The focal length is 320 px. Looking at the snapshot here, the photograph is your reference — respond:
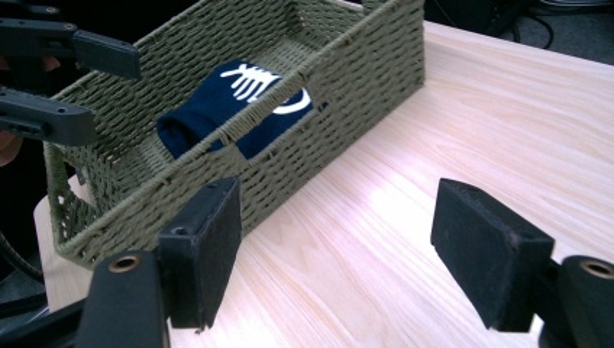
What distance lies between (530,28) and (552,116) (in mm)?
1405

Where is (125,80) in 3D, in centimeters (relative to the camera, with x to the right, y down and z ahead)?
(-24.1, -12.4, 41.6)

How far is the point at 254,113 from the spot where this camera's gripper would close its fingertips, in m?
0.165

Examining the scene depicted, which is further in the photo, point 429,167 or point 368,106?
point 368,106

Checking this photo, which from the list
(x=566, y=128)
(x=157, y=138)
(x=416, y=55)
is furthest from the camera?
(x=157, y=138)

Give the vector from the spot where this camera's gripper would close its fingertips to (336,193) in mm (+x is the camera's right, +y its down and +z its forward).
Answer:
(22, 14, 215)

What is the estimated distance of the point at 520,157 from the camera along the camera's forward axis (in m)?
0.291

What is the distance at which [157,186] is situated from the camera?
239 mm

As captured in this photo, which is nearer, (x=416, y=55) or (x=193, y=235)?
(x=193, y=235)

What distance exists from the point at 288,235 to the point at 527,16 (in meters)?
1.666

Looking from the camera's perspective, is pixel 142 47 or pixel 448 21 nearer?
pixel 142 47

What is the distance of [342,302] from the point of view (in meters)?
0.263

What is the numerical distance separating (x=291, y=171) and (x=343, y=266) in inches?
4.15

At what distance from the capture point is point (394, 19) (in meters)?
0.300

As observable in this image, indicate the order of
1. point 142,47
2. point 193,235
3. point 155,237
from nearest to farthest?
point 193,235 < point 155,237 < point 142,47

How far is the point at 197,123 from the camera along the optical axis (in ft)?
1.161

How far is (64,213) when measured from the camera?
263 mm

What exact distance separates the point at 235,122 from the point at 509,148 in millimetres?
256

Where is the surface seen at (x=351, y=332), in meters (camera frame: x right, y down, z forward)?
(0.035, 0.125, 0.248)

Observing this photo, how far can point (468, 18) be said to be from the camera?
129.2 centimetres

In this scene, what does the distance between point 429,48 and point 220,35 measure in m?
0.295

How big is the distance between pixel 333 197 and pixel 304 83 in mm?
119

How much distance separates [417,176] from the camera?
0.311 m

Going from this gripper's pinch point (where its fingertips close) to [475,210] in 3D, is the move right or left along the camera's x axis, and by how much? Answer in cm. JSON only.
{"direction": "right", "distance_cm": 3.3}

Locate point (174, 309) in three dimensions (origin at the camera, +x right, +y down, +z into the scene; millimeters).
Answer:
(-29, 30, 70)

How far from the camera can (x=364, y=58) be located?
0.302 metres

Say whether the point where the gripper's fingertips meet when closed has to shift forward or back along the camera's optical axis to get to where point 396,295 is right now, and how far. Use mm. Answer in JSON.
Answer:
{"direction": "forward", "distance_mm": 141}
